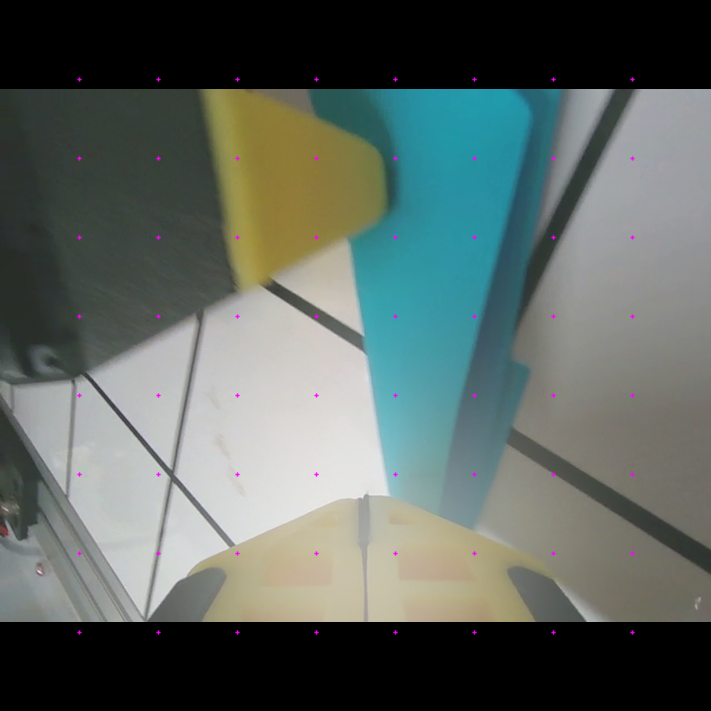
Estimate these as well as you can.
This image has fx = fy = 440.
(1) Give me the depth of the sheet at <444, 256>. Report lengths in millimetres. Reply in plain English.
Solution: Around 95 mm.
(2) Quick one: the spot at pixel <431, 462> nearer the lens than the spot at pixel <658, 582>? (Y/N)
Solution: N
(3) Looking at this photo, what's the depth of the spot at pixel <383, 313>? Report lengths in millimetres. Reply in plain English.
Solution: Around 106 mm.
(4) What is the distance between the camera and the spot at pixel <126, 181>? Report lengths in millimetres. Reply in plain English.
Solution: Close to 72 mm.
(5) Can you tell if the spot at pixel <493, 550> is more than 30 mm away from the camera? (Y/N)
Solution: Y
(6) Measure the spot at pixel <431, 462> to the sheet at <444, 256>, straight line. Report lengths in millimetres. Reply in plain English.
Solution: My estimate is 47 mm.
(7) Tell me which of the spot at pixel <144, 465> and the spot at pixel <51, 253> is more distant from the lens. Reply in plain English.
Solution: The spot at pixel <144, 465> lies farther out.
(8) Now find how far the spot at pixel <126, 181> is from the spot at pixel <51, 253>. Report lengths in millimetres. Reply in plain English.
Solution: 21 mm
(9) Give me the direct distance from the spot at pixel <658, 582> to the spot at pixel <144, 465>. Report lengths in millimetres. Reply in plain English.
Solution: 197 mm
